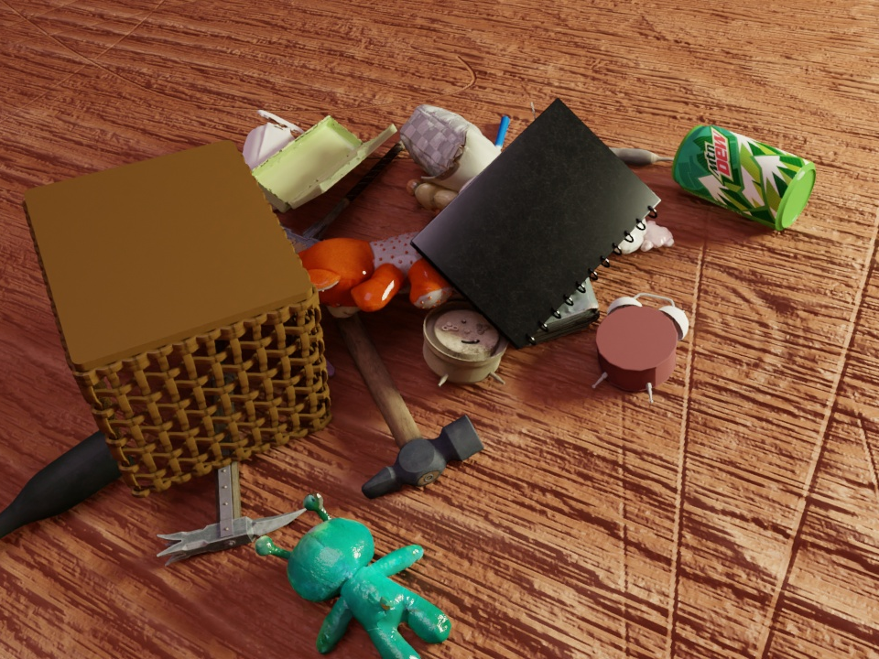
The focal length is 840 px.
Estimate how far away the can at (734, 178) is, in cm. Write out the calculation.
Edges: (678, 148), (807, 201)
Real size ≈ 16.3 cm
Size in the image = √((807 − 678)² + (201 − 148)²) = 139 px
Depth = focal length × real size ÷ size in the image = 840 × 16.3 ÷ 139 = 98.5 cm
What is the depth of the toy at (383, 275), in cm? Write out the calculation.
Edges: (298, 253), (452, 293)
Real size ≈ 17.8 cm
Size in the image = √((452 − 298)² + (293 − 253)²) = 159 px
Depth = focal length × real size ÷ size in the image = 840 × 17.8 ÷ 159 = 94.0 cm
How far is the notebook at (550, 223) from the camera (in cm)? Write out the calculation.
Edges: (462, 297), (610, 149)
Real size ≈ 22.4 cm
Size in the image = √((610 − 462)² + (297 − 149)²) = 209 px
Depth = focal length × real size ÷ size in the image = 840 × 22.4 ÷ 209 = 90.0 cm
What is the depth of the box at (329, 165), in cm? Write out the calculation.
Edges: (274, 208), (393, 124)
Real size ≈ 19.2 cm
Size in the image = √((393 − 274)² + (208 − 124)²) = 146 px
Depth = focal length × real size ÷ size in the image = 840 × 19.2 ÷ 146 = 110.5 cm
